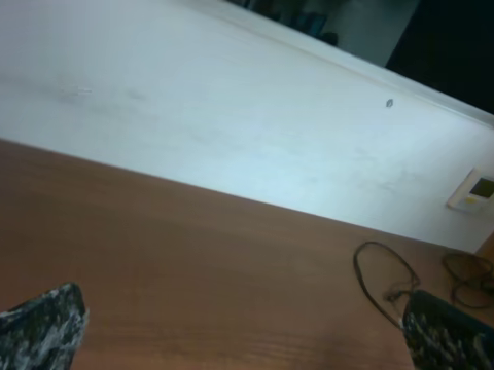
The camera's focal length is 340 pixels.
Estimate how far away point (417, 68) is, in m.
0.730
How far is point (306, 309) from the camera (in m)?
0.582
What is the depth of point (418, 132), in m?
0.801
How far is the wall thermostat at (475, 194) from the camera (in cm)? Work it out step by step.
Actual span: about 11.5 cm
Edges: (463, 210), (489, 176)
Span in pixels = sqrt((489 - 463)^2 + (210 - 176)^2) = 43 px
Depth = focal length * actual span / span in pixels = 340 * 11.5 / 43 = 90.9 cm
